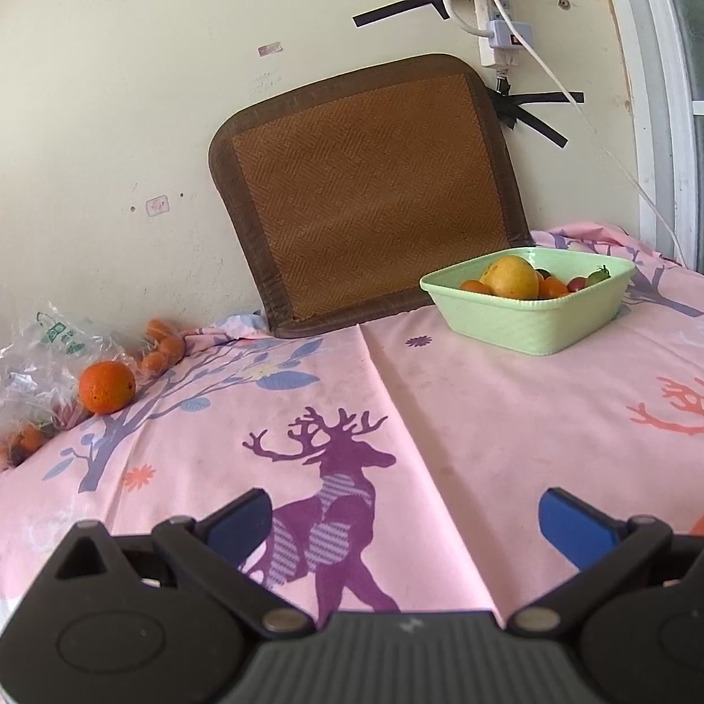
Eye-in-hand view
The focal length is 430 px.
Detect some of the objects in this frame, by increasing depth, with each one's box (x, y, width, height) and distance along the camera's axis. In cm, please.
light green plastic basket: [420, 247, 216, 109]; 32.0 cm
yellow round fruit: [479, 256, 60, 44]; 37.2 cm
orange fruit: [79, 361, 57, 54]; 39.3 cm
orange fruit: [538, 276, 32, 23]; 40.2 cm
brown woven board: [209, 55, 322, 282]; 51.3 cm
orange fruit: [146, 319, 31, 23]; 52.0 cm
orange fruit: [157, 335, 29, 32]; 52.6 cm

